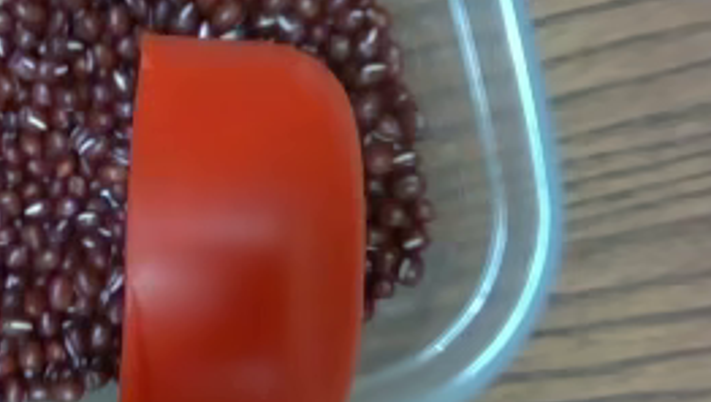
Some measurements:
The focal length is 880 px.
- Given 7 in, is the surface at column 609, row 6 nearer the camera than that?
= no
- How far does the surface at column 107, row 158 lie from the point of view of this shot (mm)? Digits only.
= 182
